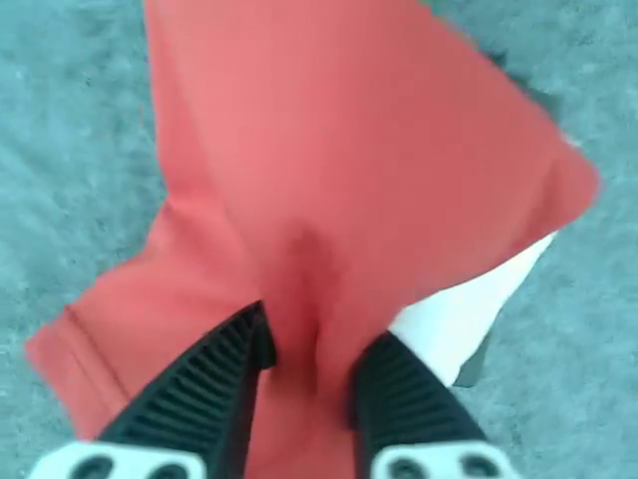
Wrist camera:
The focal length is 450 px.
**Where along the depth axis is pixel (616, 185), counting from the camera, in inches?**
10.7 in.

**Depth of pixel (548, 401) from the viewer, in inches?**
11.2 in.

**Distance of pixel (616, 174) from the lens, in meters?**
0.270 m.

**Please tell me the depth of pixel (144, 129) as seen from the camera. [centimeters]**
21.9 cm.

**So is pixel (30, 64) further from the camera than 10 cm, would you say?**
Yes.

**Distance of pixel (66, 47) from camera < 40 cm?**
Yes.

